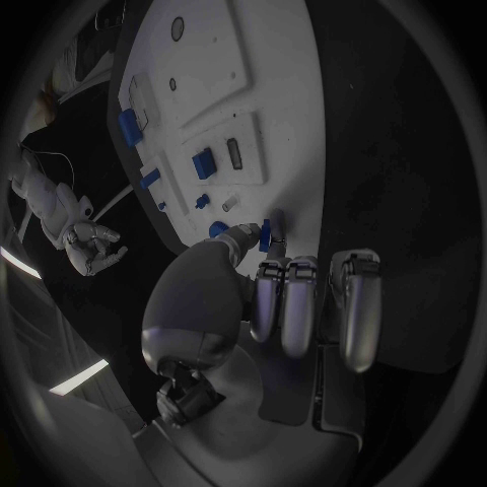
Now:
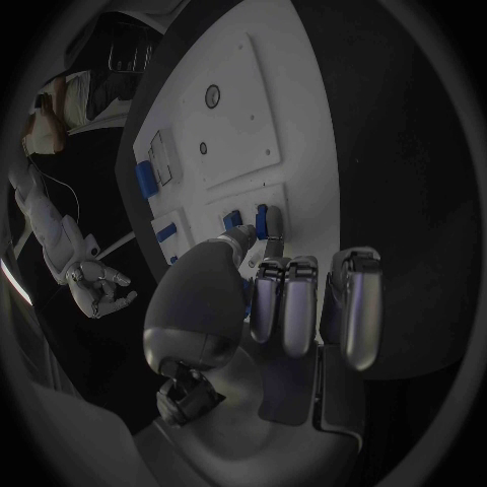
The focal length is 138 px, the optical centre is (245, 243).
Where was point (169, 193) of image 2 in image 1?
[152, 137]
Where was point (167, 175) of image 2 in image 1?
[144, 119]
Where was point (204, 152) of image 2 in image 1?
[174, 88]
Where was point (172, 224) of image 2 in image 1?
[156, 169]
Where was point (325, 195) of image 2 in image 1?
[306, 126]
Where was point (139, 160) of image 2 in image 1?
[123, 109]
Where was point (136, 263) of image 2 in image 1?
[137, 212]
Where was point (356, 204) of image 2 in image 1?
[350, 145]
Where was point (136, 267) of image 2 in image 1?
[137, 216]
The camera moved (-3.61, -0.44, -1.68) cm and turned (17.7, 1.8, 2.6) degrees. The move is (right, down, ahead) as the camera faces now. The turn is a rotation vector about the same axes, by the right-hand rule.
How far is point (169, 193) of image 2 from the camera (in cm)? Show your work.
Same point in image 1: (152, 137)
Lens distortion: too large to triangulate
Depth ≈ 23.6 cm
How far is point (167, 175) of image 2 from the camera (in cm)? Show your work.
Same point in image 1: (144, 119)
Lens distortion: too large to triangulate
Depth ≈ 18.5 cm
